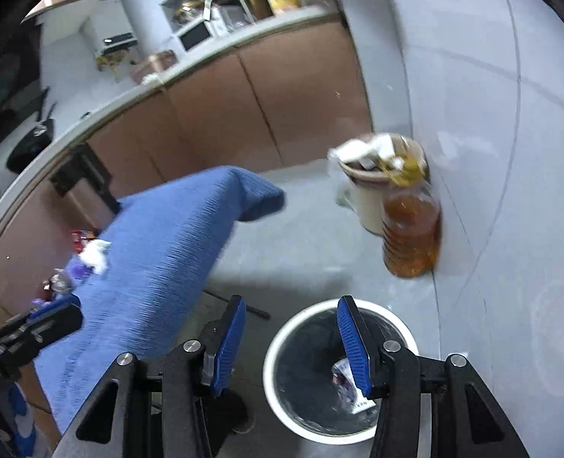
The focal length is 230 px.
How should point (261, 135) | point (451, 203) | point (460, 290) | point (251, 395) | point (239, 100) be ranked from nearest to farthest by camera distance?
1. point (460, 290)
2. point (451, 203)
3. point (251, 395)
4. point (239, 100)
5. point (261, 135)

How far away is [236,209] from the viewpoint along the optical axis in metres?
0.422

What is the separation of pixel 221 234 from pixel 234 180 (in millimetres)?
111

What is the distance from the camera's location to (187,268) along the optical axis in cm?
30.4

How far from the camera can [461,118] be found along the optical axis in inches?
10.43

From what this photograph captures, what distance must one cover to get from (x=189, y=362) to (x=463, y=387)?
0.304 ft

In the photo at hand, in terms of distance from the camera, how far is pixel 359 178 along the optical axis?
0.610m

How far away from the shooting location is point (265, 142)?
3.486 feet

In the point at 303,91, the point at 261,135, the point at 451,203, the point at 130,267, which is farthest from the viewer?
the point at 261,135

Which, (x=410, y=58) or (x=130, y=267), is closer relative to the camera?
(x=130, y=267)

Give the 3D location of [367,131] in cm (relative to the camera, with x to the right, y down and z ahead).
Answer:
(36.6, -42.8, 90.6)

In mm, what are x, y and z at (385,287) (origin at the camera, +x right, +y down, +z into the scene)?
(311, 172, 634)

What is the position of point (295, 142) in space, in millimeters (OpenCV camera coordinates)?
(60, -402, 1034)

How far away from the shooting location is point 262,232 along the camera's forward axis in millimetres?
999

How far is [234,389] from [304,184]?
0.946 metres

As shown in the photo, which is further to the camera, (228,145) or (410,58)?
(228,145)

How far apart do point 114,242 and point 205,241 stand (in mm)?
275

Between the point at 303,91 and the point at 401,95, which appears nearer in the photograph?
the point at 401,95

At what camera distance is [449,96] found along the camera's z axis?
28.8 cm

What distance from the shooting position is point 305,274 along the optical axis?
77.4 centimetres

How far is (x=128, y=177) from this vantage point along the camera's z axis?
31.19 inches

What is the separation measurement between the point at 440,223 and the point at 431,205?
0.053m

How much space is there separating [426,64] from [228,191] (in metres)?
0.510
